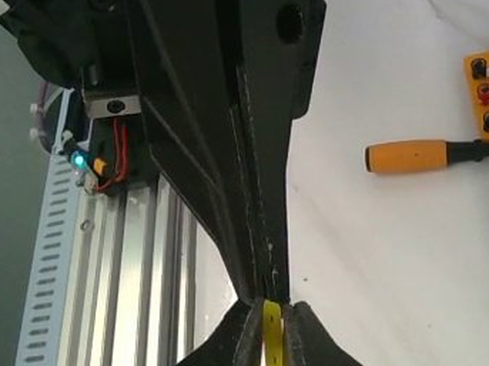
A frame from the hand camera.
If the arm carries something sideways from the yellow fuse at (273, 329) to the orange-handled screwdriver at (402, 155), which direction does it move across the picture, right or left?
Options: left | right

right

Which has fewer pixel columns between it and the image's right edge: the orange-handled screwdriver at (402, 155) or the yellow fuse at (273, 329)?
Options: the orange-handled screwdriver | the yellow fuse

the orange-handled screwdriver

